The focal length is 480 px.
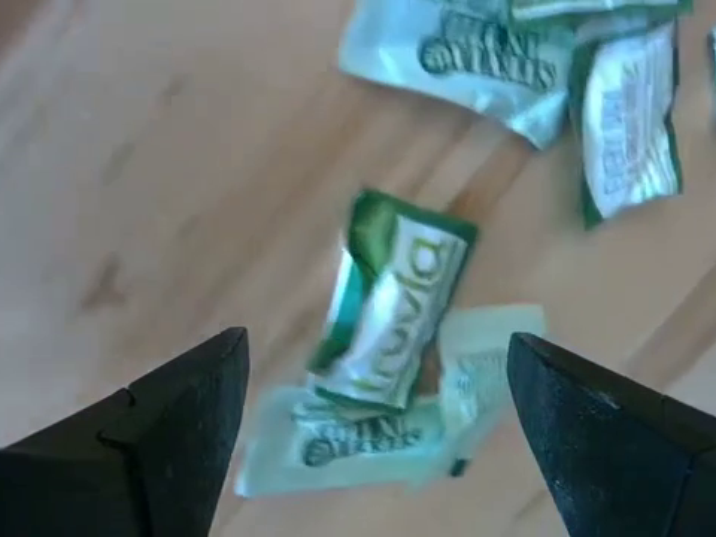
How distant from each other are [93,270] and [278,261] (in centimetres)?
3.9

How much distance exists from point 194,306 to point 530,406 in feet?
0.249

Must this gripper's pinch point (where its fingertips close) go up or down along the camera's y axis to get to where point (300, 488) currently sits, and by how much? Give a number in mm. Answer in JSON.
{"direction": "down", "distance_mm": 40}

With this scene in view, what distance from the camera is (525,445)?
162 millimetres

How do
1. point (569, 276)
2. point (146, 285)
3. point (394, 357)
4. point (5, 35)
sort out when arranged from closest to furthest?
point (5, 35) < point (146, 285) < point (394, 357) < point (569, 276)

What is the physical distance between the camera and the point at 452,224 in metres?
0.123

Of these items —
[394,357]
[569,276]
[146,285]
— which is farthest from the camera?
[569,276]

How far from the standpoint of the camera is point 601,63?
11.9cm

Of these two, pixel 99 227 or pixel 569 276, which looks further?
pixel 569 276

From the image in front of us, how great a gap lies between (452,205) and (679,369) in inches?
4.80

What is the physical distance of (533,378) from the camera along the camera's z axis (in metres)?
0.101

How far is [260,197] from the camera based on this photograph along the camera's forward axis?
10.5 centimetres

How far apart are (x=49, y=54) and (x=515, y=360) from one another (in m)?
0.112

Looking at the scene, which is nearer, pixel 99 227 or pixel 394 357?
pixel 99 227

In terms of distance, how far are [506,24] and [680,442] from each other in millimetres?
89

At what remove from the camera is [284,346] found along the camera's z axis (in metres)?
0.118

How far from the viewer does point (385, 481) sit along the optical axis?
0.467ft

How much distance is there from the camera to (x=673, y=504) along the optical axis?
6.4cm

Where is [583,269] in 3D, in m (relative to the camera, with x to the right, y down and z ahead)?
(0.068, 0.000, 0.147)

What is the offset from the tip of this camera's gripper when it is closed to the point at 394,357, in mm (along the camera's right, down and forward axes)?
(3, 3, 15)

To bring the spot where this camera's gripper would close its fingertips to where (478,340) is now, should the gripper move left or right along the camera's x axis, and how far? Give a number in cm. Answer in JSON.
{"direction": "right", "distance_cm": 2.7}

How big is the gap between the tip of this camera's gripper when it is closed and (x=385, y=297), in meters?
0.015

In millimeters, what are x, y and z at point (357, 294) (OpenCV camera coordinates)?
(0, 6, 118)

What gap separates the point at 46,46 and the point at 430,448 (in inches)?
5.23

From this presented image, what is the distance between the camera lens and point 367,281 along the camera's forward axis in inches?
4.60

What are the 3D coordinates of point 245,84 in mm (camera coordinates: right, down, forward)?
(-23, -37, 97)

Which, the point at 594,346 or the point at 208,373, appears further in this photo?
the point at 594,346
